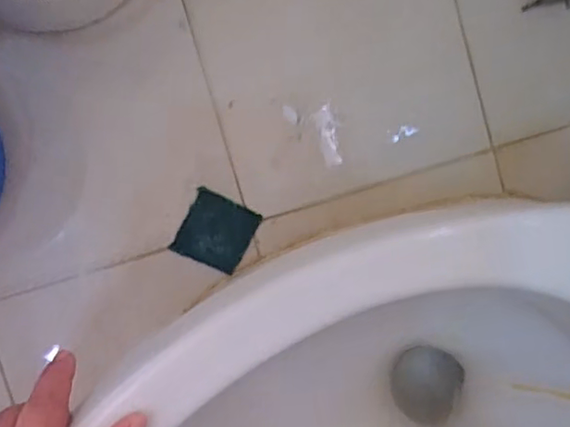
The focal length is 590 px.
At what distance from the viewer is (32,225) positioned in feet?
2.098

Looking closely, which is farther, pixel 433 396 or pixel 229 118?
pixel 229 118

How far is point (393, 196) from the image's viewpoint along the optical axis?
27.45 inches

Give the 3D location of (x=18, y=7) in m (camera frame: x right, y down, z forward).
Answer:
(-0.272, -0.210, 0.603)

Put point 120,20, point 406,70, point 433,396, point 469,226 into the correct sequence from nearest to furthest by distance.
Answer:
1. point 469,226
2. point 433,396
3. point 120,20
4. point 406,70

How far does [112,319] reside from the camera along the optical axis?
2.102ft

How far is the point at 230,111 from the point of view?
648mm

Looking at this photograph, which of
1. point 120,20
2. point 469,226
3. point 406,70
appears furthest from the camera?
point 406,70

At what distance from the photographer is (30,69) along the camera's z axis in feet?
2.049

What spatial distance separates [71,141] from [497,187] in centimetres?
49.2

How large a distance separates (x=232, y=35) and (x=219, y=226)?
210mm

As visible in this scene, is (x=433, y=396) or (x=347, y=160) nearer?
(x=433, y=396)

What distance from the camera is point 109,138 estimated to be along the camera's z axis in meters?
0.644

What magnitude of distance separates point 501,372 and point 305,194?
287 mm

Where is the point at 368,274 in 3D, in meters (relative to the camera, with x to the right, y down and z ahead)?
(0.040, 0.029, 0.282)

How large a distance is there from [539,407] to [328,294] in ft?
0.891

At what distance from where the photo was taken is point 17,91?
629 mm

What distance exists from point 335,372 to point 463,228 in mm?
247

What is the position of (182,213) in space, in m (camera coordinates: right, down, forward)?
(-0.112, -0.001, 0.649)

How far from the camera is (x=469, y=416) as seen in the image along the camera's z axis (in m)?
0.510

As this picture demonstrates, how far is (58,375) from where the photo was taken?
29.7 cm

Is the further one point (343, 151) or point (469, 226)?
point (343, 151)

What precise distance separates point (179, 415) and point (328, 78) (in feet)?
1.557
